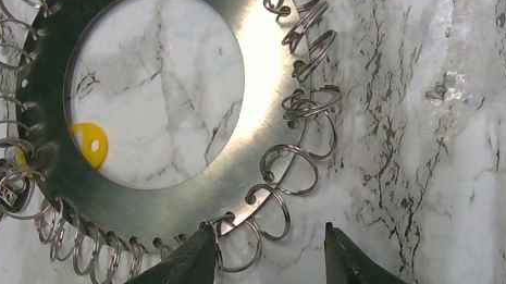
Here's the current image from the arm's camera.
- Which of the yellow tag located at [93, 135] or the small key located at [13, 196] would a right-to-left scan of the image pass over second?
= the small key
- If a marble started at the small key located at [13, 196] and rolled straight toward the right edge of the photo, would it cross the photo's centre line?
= yes
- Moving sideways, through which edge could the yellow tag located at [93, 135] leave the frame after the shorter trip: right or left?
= left
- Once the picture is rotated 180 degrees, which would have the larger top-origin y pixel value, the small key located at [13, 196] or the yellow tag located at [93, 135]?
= the yellow tag
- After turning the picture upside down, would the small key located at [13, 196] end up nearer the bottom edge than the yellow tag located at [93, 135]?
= no
